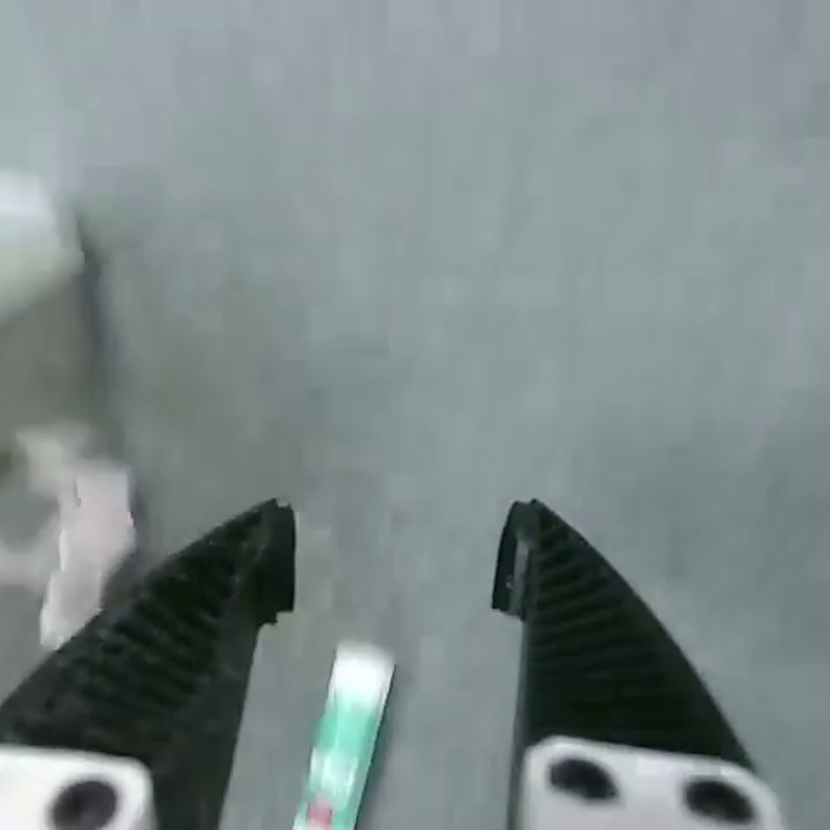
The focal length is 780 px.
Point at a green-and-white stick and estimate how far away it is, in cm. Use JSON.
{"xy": [348, 728], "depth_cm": 26.9}
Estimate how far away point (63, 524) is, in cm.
26.0
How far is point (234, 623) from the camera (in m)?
0.109
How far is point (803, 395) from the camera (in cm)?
27.5
